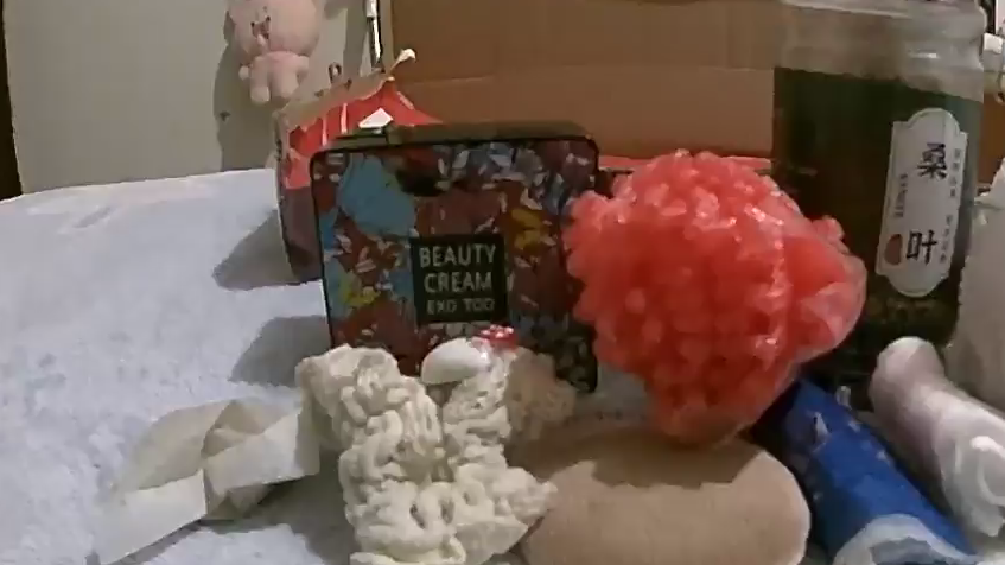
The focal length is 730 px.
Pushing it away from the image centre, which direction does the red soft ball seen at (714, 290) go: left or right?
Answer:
right
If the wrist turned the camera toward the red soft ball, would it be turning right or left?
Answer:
right
